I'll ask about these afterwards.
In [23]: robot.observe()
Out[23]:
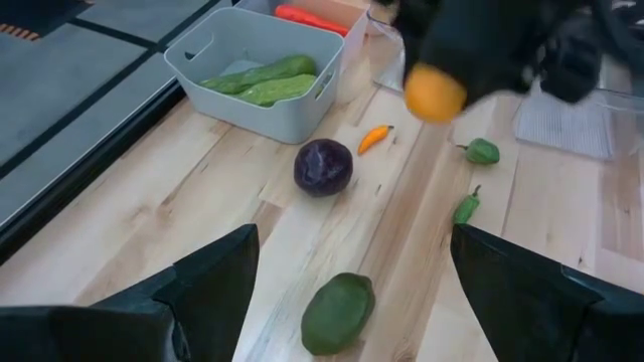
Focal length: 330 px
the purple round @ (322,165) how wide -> Roughly 6.1 cm
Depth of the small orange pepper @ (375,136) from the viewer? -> Roughly 40.8 cm
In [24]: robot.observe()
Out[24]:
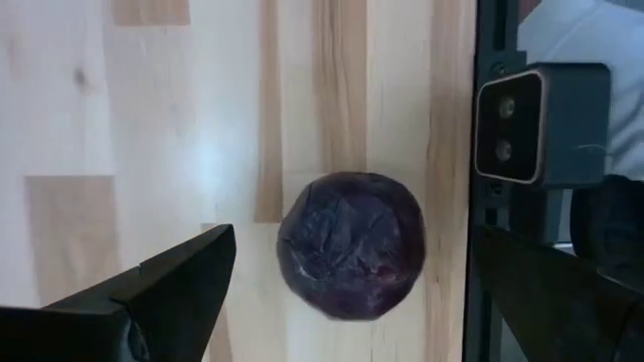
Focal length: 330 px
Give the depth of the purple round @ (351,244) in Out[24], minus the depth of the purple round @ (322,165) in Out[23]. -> -21.2 cm
